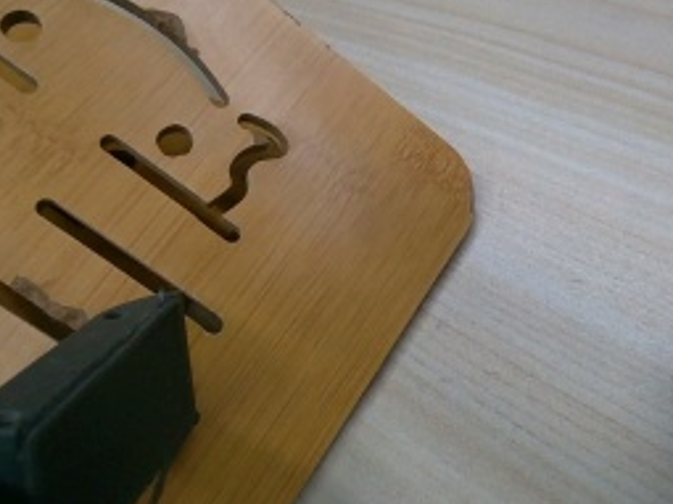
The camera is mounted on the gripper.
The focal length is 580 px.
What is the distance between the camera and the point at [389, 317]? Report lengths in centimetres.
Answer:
Relative to the camera, the point at [389, 317] sits at a depth of 10.7 cm.
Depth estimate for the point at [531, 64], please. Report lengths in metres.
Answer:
The camera sees the point at [531, 64] at a depth of 0.140 m.
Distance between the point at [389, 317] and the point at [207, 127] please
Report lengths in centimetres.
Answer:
In the real scene, the point at [389, 317] and the point at [207, 127] are separated by 4.6 cm, point to point.
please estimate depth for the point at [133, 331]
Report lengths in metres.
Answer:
The distance from the camera to the point at [133, 331] is 0.069 m.
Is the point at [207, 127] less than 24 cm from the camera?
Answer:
yes
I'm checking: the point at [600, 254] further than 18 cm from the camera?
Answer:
no
